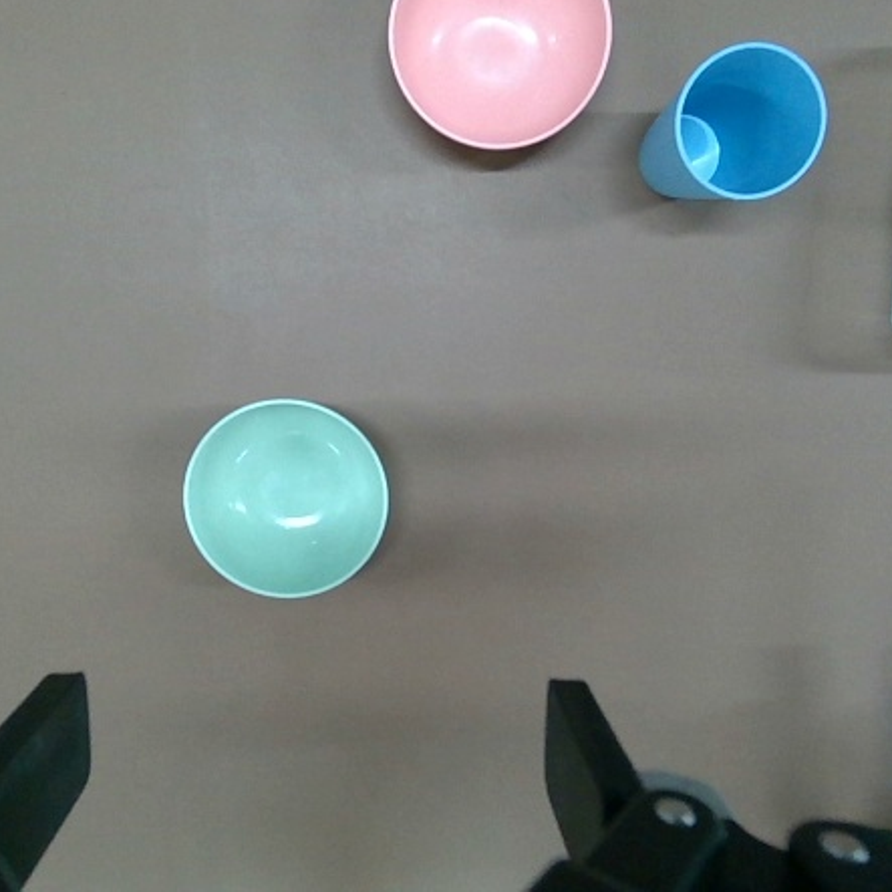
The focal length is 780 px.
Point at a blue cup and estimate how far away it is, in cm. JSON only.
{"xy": [739, 135], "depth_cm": 50.0}
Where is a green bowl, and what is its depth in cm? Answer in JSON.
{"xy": [286, 484], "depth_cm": 55.9}
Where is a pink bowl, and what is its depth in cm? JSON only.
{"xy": [502, 15], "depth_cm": 50.3}
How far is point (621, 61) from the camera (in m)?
0.52
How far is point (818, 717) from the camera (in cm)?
58.6
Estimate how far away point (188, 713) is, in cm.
59.4
